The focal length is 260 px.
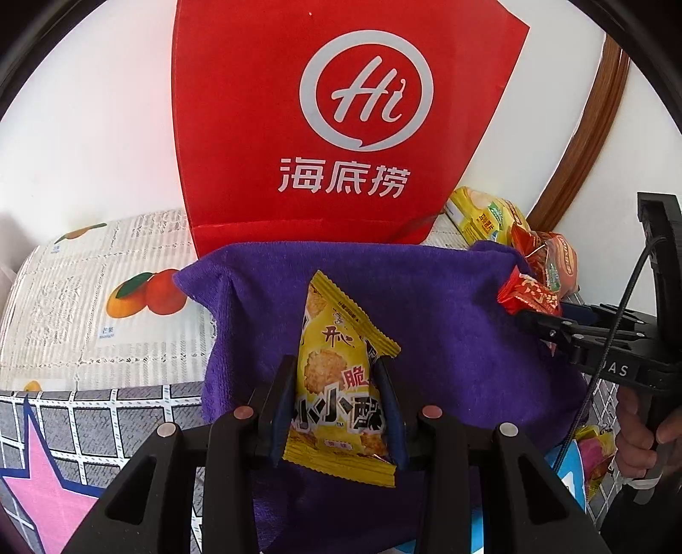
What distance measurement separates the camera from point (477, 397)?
0.180m

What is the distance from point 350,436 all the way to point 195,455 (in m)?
0.054

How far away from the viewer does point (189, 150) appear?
0.119 m

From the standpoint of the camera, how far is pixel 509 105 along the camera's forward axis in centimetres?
25.3

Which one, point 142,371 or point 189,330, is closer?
point 142,371

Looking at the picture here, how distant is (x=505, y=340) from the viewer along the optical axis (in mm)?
225

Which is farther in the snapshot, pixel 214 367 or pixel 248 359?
pixel 248 359

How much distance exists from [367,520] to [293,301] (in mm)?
164

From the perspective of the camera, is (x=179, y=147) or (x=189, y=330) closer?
(x=179, y=147)

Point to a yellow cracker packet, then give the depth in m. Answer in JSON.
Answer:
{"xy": [337, 384], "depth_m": 0.093}

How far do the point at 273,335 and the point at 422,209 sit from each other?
16.3 cm

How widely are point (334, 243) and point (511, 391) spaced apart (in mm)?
207

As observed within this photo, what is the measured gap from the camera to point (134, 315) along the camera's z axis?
16.5 cm

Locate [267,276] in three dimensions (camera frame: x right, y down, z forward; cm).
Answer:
(-5.1, -1.5, 18.9)

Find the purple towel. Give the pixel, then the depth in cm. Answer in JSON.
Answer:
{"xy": [448, 324], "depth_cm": 22.0}

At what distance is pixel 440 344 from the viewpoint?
0.206m

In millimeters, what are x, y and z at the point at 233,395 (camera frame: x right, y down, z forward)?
(-53, 51, 121)

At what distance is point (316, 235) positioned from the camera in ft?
0.676

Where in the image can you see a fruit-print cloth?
(98, 307)

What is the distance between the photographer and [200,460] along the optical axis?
62 millimetres

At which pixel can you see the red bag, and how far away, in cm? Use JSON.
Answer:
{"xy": [341, 119], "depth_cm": 13.1}
